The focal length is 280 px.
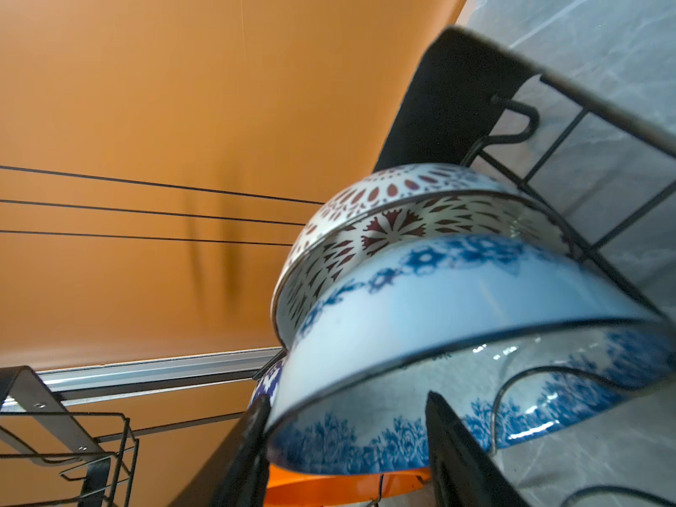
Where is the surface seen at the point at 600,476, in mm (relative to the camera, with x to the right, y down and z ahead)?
(99, 79, 106)

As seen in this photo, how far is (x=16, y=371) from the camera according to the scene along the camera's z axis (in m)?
0.16

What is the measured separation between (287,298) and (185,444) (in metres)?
0.56

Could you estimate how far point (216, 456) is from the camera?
0.07 meters

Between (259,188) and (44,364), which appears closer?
(259,188)

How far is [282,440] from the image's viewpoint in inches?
3.78

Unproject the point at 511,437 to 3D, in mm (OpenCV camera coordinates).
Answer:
(74, 73, 121)

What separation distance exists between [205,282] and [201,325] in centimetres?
12.3

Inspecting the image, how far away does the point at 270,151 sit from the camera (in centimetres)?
26.4

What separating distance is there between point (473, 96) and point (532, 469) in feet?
0.52

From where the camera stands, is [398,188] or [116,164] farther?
[116,164]

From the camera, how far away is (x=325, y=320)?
2.89 inches

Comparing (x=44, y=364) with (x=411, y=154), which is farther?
(x=44, y=364)

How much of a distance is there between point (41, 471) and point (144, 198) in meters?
0.46

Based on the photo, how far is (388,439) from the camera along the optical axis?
5.16 inches

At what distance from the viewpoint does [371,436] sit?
5.11 inches

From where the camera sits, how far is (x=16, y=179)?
23.8 centimetres
